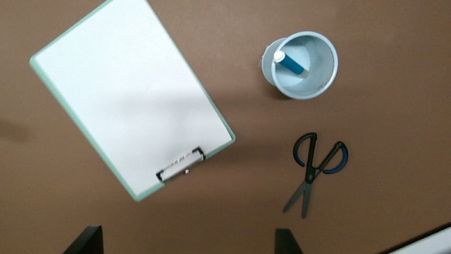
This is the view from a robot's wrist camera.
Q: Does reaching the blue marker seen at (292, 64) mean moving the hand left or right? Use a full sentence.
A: To bring the tool in line with the blue marker seen at (292, 64), nudge it right.
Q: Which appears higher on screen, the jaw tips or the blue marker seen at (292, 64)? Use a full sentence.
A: In the image, the blue marker seen at (292, 64) appears higher than the jaw tips.
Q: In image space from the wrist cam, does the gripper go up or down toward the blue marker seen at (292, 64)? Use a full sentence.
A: In the camera picture, the jaws need to travel toward the blue marker seen at (292, 64) by going up.
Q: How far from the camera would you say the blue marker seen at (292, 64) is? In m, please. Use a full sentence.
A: Judging by eye, the blue marker seen at (292, 64) is 0.409 m from the camera.
